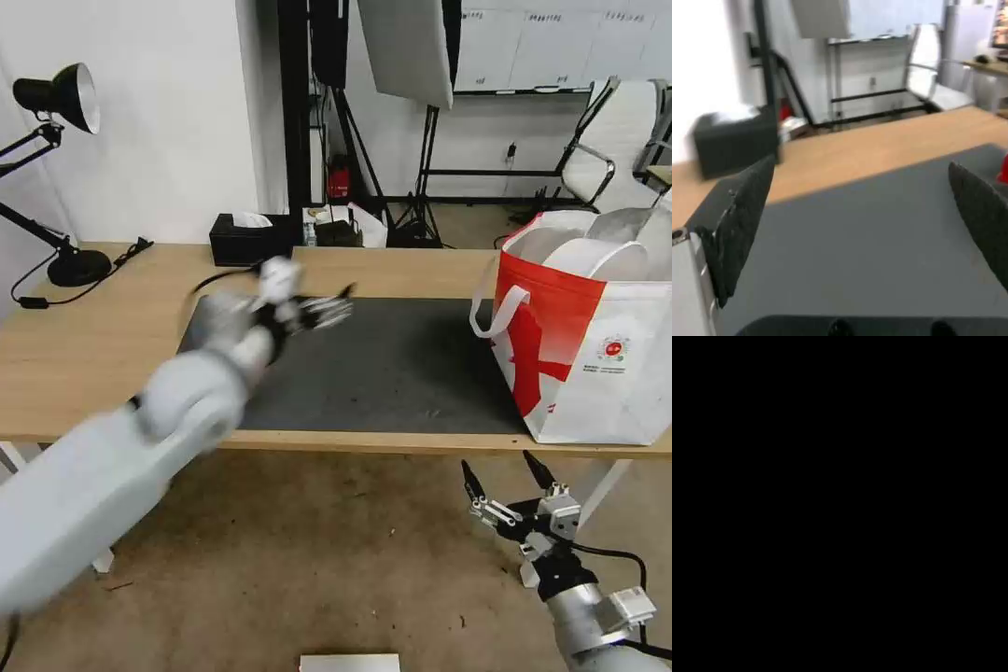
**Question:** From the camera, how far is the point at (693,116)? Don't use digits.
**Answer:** Sixty-three centimetres

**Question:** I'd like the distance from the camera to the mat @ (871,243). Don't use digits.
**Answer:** Thirty-nine centimetres

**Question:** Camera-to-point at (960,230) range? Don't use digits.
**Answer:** Forty-one centimetres

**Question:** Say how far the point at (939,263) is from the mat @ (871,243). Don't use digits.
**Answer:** Eleven centimetres

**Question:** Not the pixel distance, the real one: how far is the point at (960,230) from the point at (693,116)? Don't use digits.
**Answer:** Seventy centimetres

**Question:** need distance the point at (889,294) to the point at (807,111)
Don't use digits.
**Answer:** Two hundred twenty-two centimetres

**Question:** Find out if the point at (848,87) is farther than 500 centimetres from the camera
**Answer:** No

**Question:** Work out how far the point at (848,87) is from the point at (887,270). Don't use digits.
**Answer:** Two hundred eighty-seven centimetres

